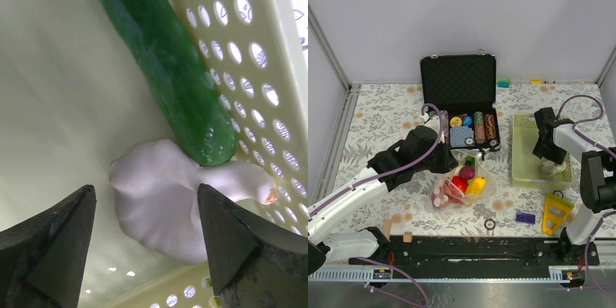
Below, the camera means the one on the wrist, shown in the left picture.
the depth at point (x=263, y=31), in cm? 8.2 centimetres.
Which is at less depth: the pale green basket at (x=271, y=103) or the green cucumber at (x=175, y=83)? The pale green basket.
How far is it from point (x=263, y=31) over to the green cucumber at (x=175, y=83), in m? 0.058 metres.
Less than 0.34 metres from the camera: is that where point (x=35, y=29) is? Yes.
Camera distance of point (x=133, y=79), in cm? 15.4 centimetres.
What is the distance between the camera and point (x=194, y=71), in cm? 13.4 centimetres.
